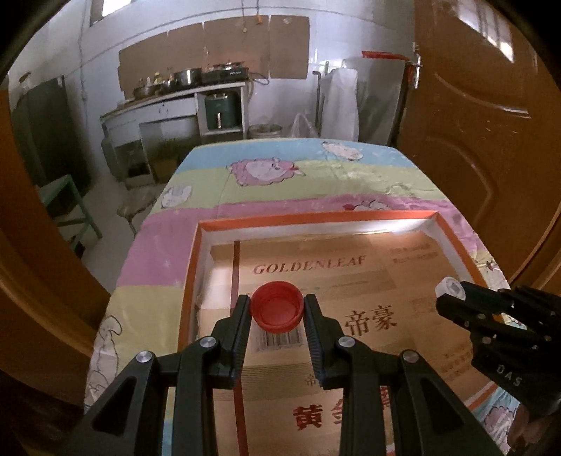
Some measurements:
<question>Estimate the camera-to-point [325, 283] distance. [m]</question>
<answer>0.191 metres.</answer>
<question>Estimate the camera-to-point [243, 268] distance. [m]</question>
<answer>0.205 metres.</answer>
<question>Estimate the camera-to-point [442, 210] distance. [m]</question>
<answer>0.291 metres.</answer>
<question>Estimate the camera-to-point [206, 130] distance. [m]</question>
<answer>1.395 metres.</answer>
